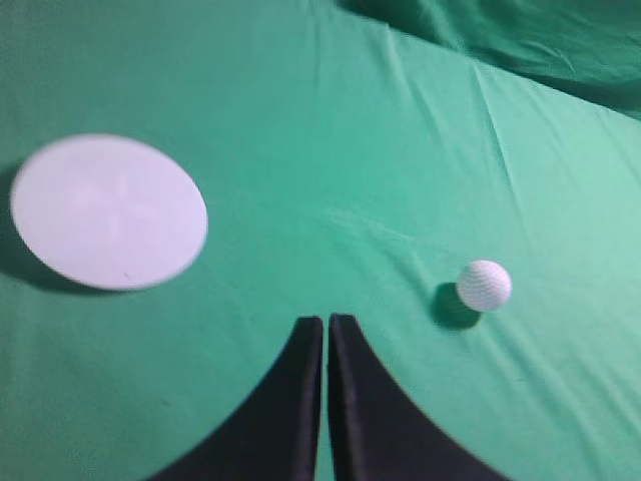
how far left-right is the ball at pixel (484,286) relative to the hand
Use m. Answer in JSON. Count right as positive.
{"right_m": 0.119}

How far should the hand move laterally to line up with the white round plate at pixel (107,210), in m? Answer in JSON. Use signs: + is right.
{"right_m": -0.143}

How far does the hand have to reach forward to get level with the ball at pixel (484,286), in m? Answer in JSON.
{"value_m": 0.228}

